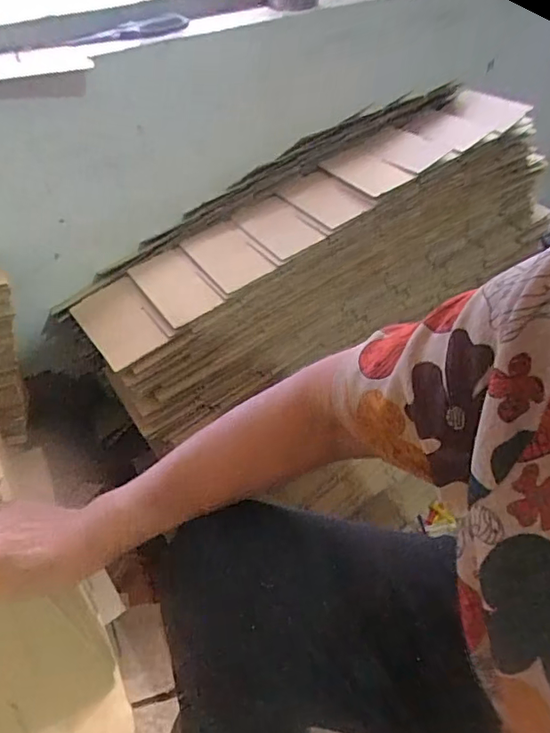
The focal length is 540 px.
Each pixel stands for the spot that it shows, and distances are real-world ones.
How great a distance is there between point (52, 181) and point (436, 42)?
82.6 centimetres

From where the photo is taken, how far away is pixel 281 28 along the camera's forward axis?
0.84m

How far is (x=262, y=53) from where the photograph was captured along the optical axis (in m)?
0.86

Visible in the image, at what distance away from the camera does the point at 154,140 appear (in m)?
0.79

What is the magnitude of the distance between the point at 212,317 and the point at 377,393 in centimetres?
36.6

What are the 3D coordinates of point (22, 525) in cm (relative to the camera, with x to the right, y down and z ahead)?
(-19.3, 12.1, 41.2)

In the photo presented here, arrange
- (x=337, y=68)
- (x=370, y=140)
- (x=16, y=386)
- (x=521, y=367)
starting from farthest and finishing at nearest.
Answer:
(x=337, y=68) > (x=370, y=140) > (x=16, y=386) > (x=521, y=367)

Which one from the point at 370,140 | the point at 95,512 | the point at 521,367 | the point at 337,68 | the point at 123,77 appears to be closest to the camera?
the point at 521,367

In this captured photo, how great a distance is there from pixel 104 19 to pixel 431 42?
2.132 feet

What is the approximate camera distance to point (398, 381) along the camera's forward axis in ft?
1.04

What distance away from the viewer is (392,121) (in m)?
0.85

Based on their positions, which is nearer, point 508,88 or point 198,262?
point 198,262

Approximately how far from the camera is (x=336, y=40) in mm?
906

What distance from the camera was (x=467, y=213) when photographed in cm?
83.0

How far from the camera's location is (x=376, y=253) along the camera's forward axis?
0.77 meters

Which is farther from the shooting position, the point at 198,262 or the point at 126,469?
the point at 126,469

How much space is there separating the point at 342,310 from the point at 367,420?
1.448 feet

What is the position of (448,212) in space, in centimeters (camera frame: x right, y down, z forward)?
(26.3, -23.4, 81.3)

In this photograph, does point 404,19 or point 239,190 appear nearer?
point 239,190

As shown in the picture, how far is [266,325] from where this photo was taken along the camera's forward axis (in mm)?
708

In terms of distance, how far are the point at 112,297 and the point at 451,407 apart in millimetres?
507

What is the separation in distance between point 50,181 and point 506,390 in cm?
66.9

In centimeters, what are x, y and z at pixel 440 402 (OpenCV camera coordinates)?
(9.3, 2.0, 30.1)
